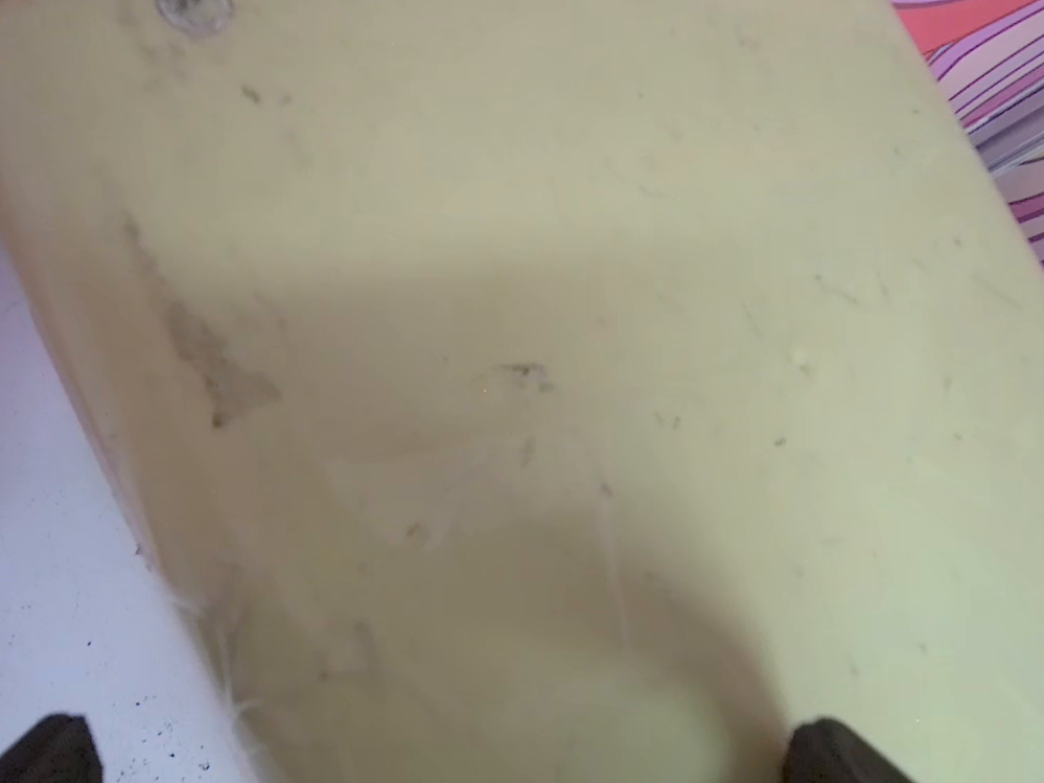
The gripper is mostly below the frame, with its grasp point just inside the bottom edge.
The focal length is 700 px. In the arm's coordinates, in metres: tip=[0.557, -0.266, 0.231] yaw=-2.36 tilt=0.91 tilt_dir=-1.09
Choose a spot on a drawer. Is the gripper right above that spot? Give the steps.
Drawer: pixel (534, 269)
Going straight down, the gripper lands at: (455, 760)
Offset right in the image ≈ 0.006 m
Offset up in the image ≈ 0.063 m
Image right, in the arm's axes = (cos(yaw), sin(yaw)) = (cos(-2.36), sin(-2.36)) = (-0.710, -0.704)
Image up, in the arm's axes = (-sin(yaw), cos(yaw)) = (0.704, -0.710)
Move = offset right × image right + offset up × image up = 0.006 × (-0.710, -0.704) + 0.063 × (0.704, -0.710) = (0.040, -0.049) m
Target = tip + move = (0.557, -0.266) + (0.040, -0.049) = (0.597, -0.315) m
Length of the move = √(0.040² + (-0.049)²) = 0.063 m
Lined up (within 0.02 m)? 0.063 ≥ 0.02, so no
